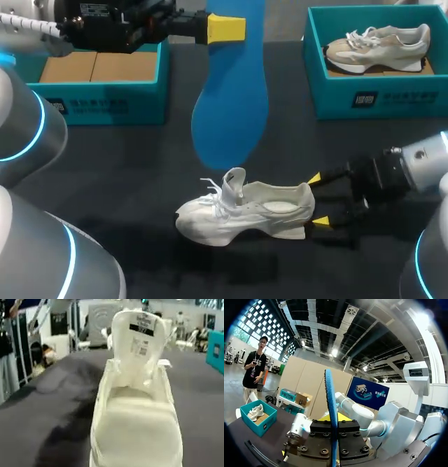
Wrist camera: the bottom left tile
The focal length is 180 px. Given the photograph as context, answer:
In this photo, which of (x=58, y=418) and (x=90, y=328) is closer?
(x=58, y=418)

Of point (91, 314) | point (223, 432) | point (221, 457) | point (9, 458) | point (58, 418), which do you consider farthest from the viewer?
point (91, 314)

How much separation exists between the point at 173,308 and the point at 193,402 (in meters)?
6.410

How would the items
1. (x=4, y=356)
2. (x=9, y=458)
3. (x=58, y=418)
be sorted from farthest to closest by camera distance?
1. (x=4, y=356)
2. (x=58, y=418)
3. (x=9, y=458)

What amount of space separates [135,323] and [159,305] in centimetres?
648.8

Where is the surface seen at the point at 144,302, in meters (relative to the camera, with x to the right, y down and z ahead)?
(0.566, -1.639, 3.372)

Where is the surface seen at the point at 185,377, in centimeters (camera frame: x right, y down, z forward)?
(21.0, -2.1, 50.5)

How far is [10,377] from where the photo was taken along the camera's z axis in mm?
1441

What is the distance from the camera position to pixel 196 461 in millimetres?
197

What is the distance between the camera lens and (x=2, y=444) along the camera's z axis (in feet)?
0.844

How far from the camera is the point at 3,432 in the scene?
29.2 cm

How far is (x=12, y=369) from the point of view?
1446 millimetres

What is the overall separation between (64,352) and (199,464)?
4.466 metres

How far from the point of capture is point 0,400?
4.355 feet

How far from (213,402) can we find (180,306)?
645.3 cm

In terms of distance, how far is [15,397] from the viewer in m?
0.442

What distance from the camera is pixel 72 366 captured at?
685 mm

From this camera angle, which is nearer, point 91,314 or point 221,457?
point 221,457

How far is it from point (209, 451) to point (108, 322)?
3.098 m

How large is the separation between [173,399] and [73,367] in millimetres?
411

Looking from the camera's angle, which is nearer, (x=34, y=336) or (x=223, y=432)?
(x=223, y=432)

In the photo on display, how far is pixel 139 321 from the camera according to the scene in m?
0.212

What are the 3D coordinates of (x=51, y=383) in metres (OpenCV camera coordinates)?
(-0.176, -0.006, 0.521)
